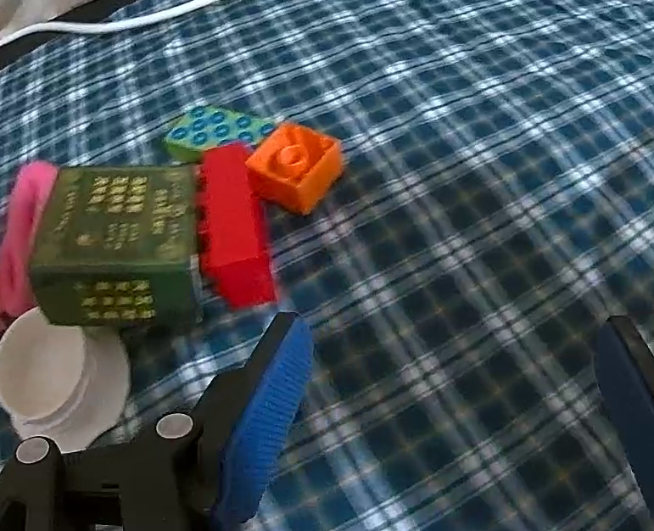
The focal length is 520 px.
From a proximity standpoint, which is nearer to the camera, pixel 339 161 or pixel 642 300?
pixel 642 300

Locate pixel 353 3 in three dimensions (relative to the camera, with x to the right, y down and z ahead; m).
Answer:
(0.012, -0.182, 0.335)

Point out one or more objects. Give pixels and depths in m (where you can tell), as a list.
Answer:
- orange brick [293,165]: 0.226 m
- blue plaid cloth [449,119]: 0.255 m
- pink band [25,220]
- green box [118,246]: 0.183 m
- white cap [54,382]: 0.180 m
- red brick [232,229]: 0.197 m

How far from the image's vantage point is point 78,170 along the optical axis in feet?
0.69

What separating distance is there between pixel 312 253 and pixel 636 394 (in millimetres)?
157

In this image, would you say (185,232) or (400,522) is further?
(185,232)

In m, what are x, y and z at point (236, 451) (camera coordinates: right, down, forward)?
(-0.016, 0.030, 0.082)

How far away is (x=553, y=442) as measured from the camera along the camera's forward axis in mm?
164

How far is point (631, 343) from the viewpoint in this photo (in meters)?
0.09

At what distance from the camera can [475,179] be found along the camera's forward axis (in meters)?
0.23

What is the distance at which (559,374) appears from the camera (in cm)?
17.7

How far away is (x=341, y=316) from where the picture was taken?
0.20 m

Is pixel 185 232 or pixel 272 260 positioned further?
pixel 272 260

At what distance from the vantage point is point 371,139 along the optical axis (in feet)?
0.84

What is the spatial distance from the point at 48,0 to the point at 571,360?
0.47 metres

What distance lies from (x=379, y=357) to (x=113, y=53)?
11.77 inches

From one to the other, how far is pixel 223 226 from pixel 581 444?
15.3cm

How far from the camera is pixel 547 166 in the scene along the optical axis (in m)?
0.23
